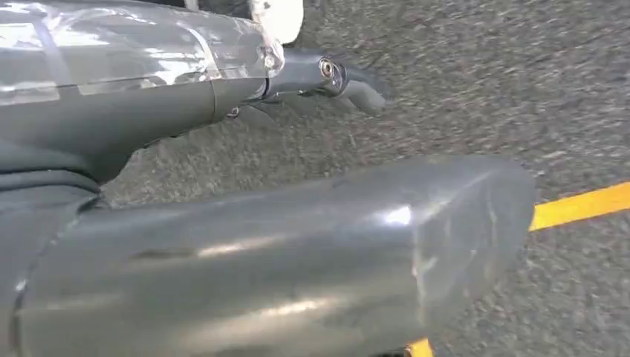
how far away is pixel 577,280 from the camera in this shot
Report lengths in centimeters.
About 41.4 centimeters from the camera.
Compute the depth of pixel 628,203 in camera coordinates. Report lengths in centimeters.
39.6 centimeters.
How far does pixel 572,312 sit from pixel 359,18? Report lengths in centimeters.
Somewhere around 50.4 centimeters.
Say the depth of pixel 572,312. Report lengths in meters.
Depth: 0.415 meters.
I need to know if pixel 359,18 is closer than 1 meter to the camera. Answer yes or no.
Yes.
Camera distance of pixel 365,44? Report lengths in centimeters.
I'd estimate 49.4 centimeters.
